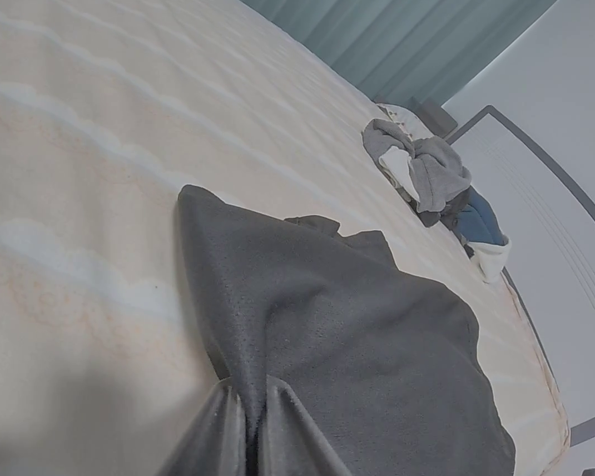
* **distance to the point at (282, 211) minus distance to the point at (127, 344) (centimeters):** 12.0
* **estimated 3D distance, the point at (398, 360) to the point at (135, 423) (centimeters):** 16.1
* **the point at (135, 423) range from camera (centimeters):** 7.6
* **range to the point at (417, 6) (centimeters):** 123.4
* **lens-to-point at (387, 36) distance (centimeters):** 135.9
* **estimated depth of the point at (398, 360) (centimeters):** 18.1
